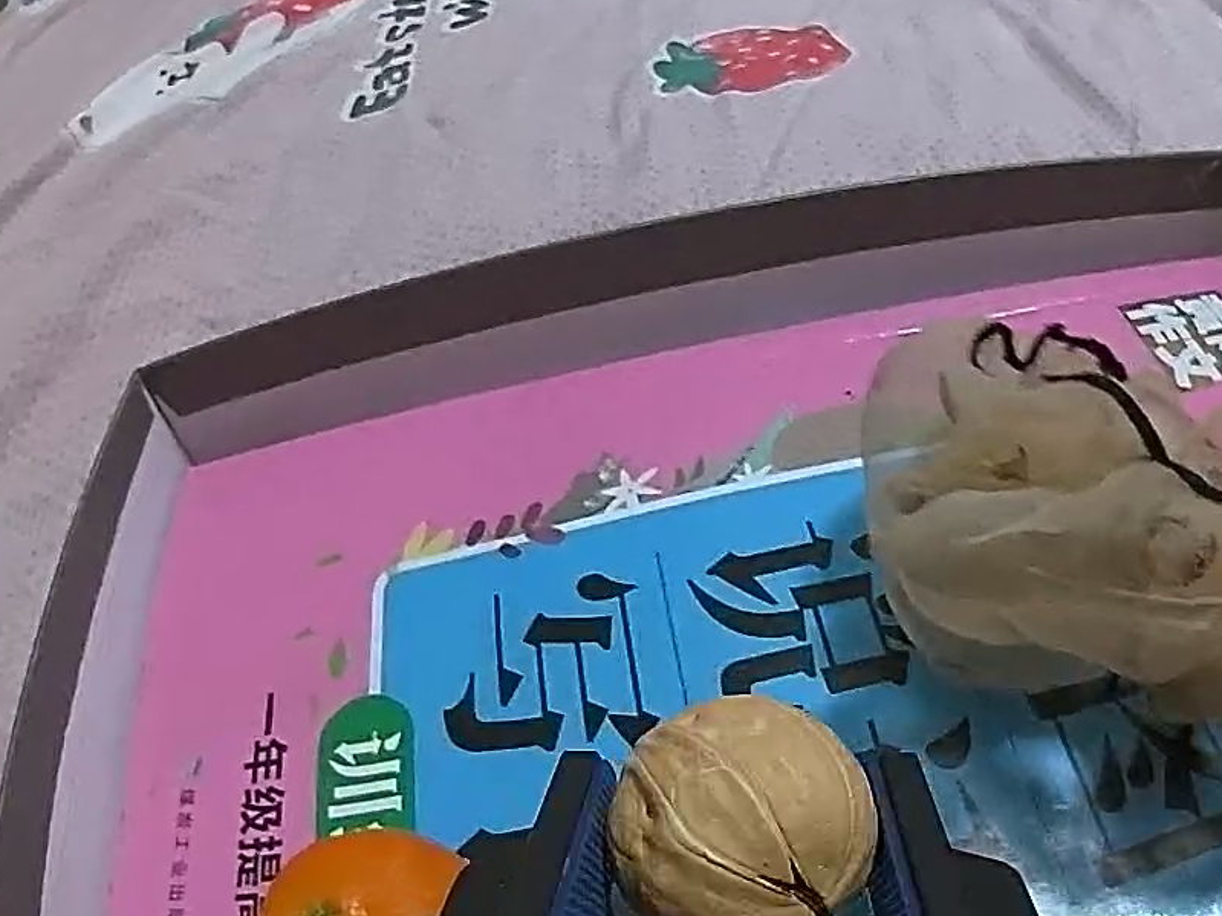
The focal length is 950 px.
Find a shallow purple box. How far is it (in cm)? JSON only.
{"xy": [153, 422], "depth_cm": 20.1}
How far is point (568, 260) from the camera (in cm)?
21.0
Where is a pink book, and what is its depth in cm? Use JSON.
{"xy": [398, 560], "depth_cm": 18.9}
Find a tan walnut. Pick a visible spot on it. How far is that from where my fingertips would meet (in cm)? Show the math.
Where the fingertips would meet: at (745, 781), depth ≈ 13.1 cm
Tan walnut: at (742, 828), depth ≈ 10.1 cm
Forward = object depth - fingertip depth = 10.1 - 13.1 = -3.0 cm
Right of the fingertips ≈ 0.0 cm
Down from the fingertips ≈ -0.2 cm
Total distance = √(forward² + right² + down²) = √((-3.0)² + 0.0² + (-0.2)²) = 3.0 cm
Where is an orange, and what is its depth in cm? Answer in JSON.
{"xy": [352, 912], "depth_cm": 11.2}
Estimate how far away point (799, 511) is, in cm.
18.6
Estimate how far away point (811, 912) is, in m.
0.101
